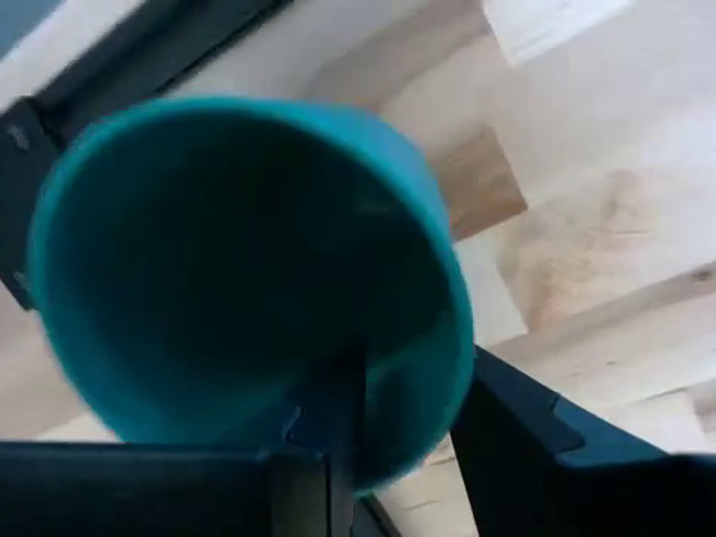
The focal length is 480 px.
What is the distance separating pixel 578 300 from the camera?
21.1 centimetres

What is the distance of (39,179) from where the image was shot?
248mm

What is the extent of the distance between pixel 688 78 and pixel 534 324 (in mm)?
113

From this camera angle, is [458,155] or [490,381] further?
[458,155]

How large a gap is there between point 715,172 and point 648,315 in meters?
0.063

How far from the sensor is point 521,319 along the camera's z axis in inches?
8.63

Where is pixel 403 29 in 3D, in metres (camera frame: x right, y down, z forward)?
(0.018, -0.098, 0.197)

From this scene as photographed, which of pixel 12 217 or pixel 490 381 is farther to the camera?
pixel 12 217

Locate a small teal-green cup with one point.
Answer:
(234, 269)

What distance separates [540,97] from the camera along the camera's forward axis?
0.632 feet

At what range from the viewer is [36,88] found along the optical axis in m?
0.235

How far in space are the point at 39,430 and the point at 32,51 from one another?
0.757ft

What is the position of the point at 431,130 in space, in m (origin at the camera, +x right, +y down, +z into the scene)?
(0.031, -0.058, 0.205)

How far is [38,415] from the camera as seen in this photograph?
30.8cm

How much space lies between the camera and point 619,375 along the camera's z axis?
216mm

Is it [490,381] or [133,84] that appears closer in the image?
[490,381]

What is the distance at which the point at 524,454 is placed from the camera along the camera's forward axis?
6.6 centimetres

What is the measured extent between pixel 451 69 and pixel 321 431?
0.571 ft
